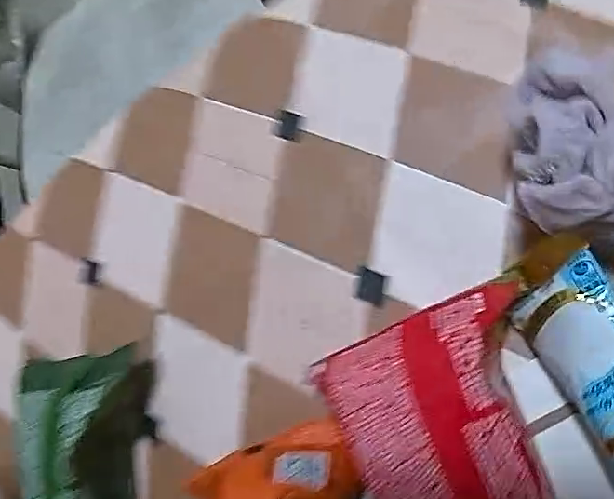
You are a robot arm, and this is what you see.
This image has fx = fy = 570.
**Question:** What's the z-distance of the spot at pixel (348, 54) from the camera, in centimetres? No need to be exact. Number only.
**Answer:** 25

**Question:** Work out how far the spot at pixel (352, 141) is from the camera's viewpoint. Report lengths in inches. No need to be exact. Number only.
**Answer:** 9

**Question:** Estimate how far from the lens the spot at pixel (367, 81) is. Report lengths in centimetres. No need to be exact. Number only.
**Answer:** 24

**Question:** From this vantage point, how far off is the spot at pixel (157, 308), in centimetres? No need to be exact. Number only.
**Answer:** 26

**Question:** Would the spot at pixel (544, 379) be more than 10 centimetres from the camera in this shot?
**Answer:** Yes.

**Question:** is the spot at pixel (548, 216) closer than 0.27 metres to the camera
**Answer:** Yes.

